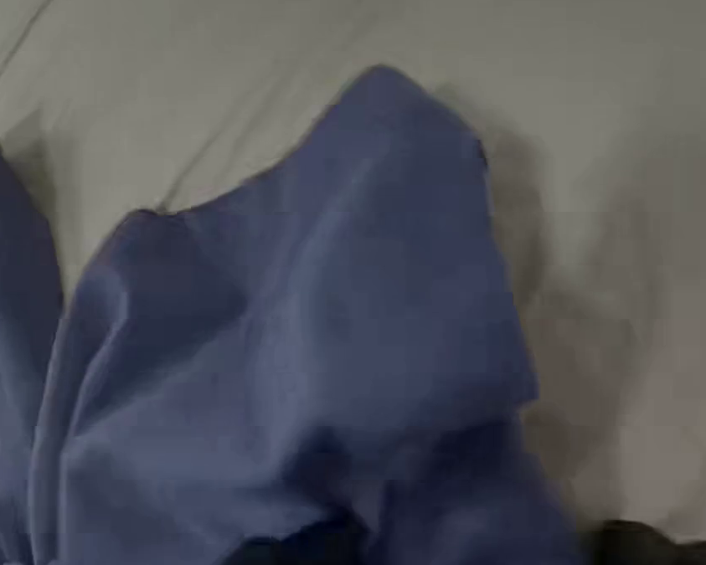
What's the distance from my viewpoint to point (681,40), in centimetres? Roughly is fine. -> 11 cm
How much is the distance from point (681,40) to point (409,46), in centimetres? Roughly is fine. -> 9 cm
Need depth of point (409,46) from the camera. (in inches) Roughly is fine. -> 6 in
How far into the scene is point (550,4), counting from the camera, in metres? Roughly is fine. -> 0.13 m
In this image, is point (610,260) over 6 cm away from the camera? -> yes
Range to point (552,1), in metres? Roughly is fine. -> 0.13 m
